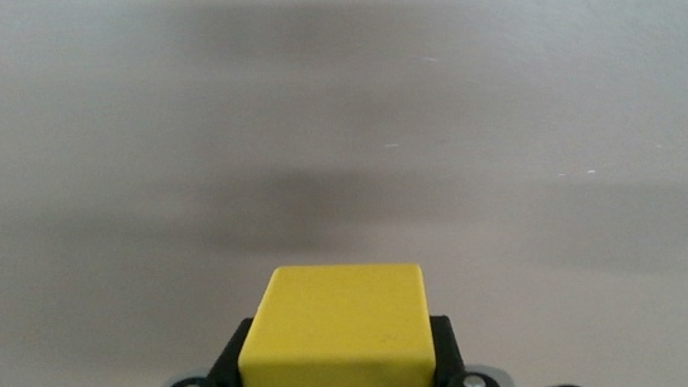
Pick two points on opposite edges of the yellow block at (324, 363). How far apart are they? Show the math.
Physical span ~ 4.8 cm
Edge pixels: (240, 363), (434, 363)
Apparent span = 434 - 240 = 194 px
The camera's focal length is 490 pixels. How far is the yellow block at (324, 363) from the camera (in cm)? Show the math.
Distance from the camera = focal length * physical span / apparent span = 490 * 4.8 / 194 = 12.1 cm
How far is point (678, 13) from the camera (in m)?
0.25
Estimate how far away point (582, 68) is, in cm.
26.0
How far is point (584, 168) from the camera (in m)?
0.28
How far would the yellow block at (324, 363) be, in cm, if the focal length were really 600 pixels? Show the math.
Distance from the camera = focal length * physical span / apparent span = 600 * 4.8 / 194 = 14.8 cm
